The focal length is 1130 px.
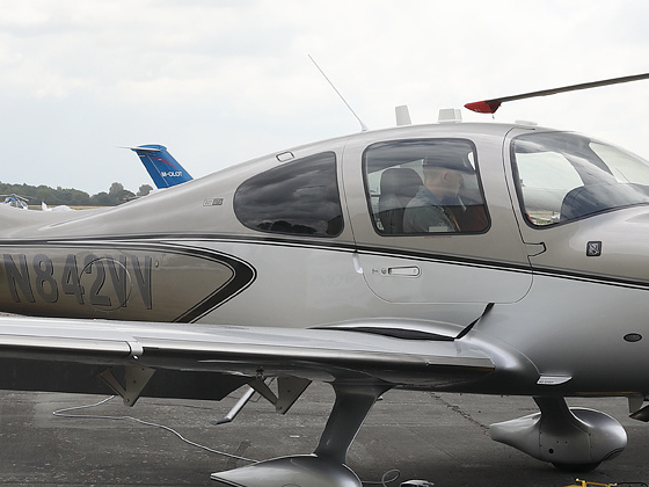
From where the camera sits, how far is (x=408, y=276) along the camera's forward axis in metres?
6.96

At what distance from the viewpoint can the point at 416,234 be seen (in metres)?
6.93

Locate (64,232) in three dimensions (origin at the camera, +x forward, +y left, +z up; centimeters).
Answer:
(852, 200, 8)

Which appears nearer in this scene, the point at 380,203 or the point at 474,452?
the point at 380,203

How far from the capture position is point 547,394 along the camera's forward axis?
22.8 ft

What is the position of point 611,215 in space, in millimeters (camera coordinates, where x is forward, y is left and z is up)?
(6680, -1634, 156)

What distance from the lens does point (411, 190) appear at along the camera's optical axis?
699 cm

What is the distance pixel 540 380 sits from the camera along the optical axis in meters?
6.62

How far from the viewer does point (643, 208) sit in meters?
6.80

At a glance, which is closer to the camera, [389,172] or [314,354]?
[314,354]

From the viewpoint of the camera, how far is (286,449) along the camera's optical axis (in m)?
9.19

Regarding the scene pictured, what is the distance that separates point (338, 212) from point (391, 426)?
3638 mm

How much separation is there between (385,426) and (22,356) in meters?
5.26

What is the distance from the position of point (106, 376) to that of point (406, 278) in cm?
192

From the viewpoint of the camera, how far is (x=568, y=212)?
6.69 meters

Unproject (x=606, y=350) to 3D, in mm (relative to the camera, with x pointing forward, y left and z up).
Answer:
(6498, -1576, -610)

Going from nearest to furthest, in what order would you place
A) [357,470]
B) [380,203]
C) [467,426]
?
[380,203]
[357,470]
[467,426]

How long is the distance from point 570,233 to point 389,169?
3.85 feet

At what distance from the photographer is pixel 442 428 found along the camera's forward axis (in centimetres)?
1016

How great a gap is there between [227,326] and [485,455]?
9.45 feet

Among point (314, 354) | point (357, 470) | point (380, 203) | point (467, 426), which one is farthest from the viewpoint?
point (467, 426)

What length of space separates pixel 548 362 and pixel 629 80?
3895 mm
